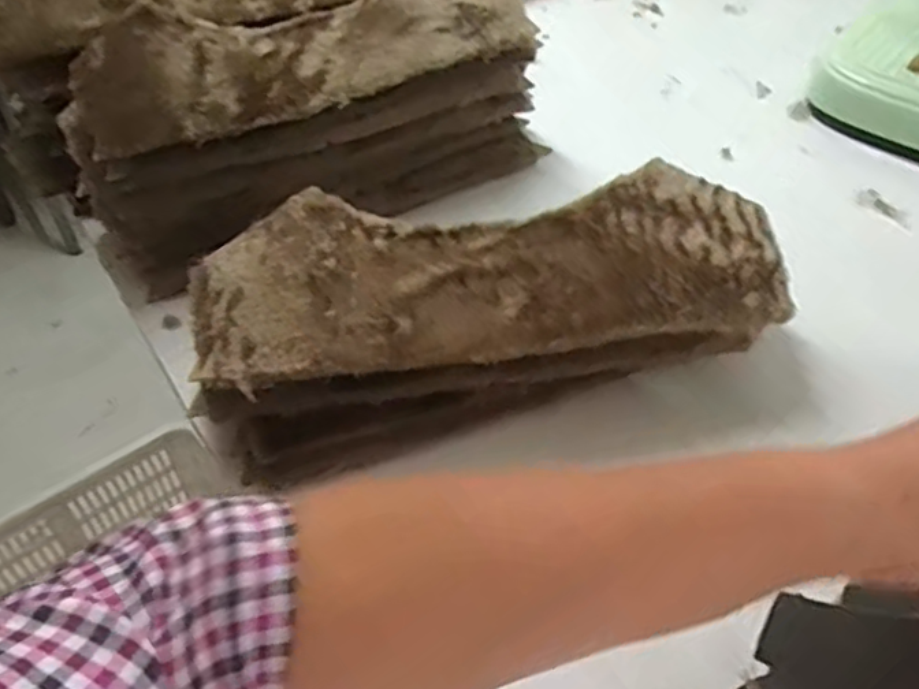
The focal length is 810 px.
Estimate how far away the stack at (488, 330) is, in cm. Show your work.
Edges: (190, 411), (774, 231)
Physical span: about 38.3 cm
Span in the image = sqrt((774 - 190)^2 + (411 - 231)^2) = 611 px
Distance from the camera = focal length * physical span / span in the image = 810 * 38.3 / 611 = 50.8 cm
